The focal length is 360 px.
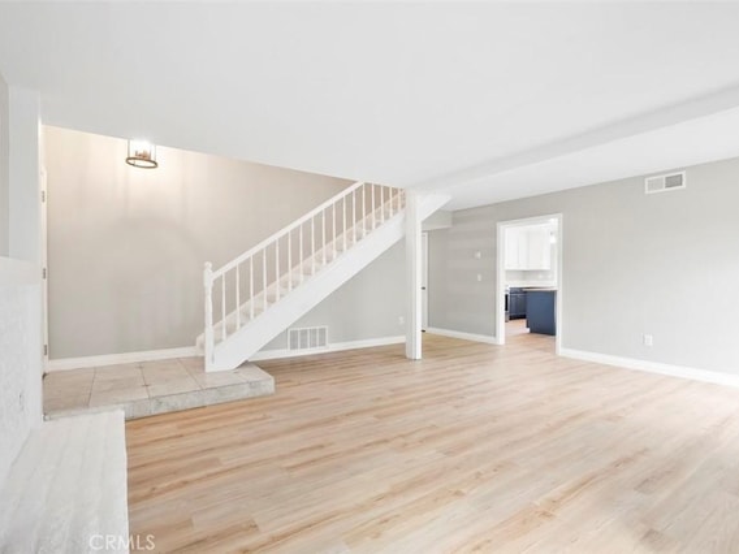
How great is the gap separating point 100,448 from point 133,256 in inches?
118

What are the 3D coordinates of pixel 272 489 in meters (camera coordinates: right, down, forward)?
(-0.54, 1.19, 2.03)

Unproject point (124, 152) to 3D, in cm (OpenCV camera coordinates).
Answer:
(-300, -152, 447)

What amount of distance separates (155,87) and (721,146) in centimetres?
490

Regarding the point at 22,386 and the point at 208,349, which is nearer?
the point at 22,386

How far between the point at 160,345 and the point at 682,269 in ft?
21.0

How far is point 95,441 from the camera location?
7.33 feet

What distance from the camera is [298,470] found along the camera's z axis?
7.33ft

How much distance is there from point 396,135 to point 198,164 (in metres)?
3.05

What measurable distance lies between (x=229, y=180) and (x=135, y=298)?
6.45ft

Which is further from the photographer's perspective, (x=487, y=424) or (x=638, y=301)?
(x=638, y=301)

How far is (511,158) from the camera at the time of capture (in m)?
3.77

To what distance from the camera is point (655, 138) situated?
10.5 feet

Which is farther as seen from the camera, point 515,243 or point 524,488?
point 515,243

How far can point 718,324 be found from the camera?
3.93 m

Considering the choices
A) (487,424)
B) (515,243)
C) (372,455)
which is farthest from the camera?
(515,243)

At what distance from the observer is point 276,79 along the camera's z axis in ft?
7.43

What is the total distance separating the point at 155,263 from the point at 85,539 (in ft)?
12.5

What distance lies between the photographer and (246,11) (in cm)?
167

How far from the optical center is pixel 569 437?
2658 mm

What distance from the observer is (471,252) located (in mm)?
6636

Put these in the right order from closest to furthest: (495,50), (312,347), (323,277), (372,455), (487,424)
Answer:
(495,50)
(372,455)
(487,424)
(323,277)
(312,347)

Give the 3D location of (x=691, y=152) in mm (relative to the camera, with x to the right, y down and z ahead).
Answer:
(3273, -1264, 3656)
